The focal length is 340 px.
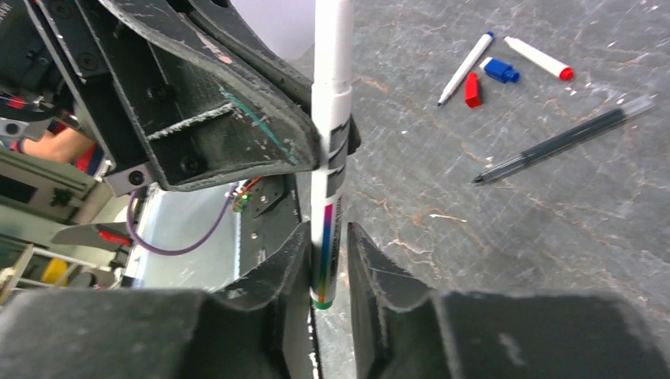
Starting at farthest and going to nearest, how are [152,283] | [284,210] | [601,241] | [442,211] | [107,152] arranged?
[152,283] → [284,210] → [442,211] → [601,241] → [107,152]

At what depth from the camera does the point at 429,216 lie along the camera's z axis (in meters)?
0.29

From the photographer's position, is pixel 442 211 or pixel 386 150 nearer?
pixel 442 211

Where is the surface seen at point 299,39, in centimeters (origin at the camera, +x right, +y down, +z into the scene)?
(-7.3, -32.1, 72.4)

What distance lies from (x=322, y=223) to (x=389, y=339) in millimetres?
66

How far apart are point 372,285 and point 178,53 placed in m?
0.09

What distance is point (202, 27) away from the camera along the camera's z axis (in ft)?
0.39

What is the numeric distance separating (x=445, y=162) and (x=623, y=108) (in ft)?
0.42

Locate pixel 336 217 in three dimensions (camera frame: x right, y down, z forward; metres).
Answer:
(0.001, 0.009, 0.110)

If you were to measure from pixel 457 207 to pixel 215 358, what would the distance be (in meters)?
0.27

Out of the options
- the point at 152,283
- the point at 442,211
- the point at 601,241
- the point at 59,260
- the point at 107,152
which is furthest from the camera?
the point at 59,260

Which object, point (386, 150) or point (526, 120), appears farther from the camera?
point (386, 150)

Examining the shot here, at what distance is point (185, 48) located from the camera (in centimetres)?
10.4

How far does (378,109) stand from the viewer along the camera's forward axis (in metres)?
0.41

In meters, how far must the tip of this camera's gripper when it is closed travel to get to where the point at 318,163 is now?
0.06

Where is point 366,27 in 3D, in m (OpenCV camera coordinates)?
(0.052, -0.252, 0.525)

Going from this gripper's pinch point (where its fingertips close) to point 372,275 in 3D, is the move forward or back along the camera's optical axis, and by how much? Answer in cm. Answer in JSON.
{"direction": "back", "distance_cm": 6.1}

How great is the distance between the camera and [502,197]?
256 millimetres

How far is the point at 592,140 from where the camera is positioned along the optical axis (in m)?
0.23

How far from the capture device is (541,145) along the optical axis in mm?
245

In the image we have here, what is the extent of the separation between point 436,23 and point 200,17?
1.200 ft

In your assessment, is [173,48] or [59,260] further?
[59,260]

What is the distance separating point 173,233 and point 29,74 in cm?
57.9

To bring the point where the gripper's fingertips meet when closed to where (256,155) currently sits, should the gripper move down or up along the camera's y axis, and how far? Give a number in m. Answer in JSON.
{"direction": "up", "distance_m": 0.028}

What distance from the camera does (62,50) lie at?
0.417 feet

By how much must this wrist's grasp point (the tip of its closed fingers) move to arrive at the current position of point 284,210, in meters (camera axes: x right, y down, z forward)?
(-0.063, 0.009, 0.303)

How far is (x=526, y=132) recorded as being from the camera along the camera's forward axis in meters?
0.27
